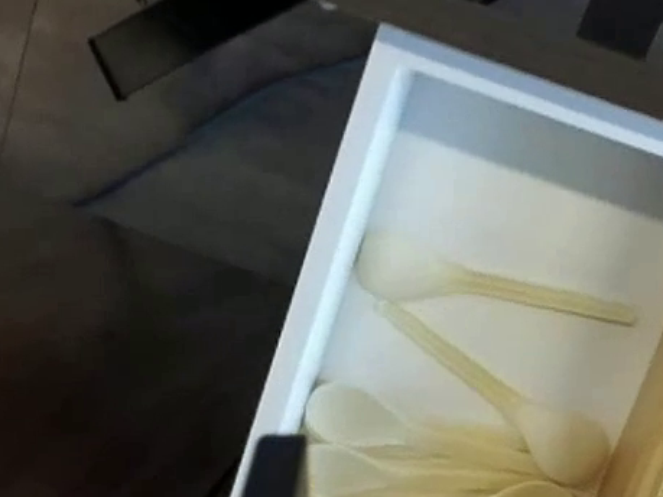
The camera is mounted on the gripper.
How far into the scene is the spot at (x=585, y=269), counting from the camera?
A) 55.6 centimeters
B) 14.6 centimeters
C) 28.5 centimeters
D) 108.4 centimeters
A
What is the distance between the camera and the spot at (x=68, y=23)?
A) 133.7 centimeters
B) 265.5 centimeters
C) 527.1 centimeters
A
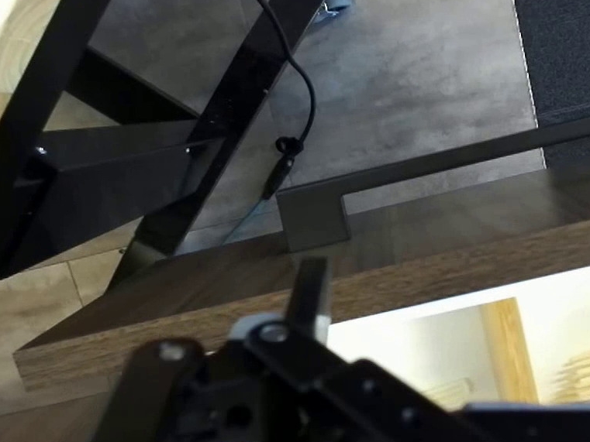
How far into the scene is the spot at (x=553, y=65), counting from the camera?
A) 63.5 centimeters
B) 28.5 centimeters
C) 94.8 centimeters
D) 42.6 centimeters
C
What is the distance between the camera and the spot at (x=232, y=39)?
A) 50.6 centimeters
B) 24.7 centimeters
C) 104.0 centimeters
C
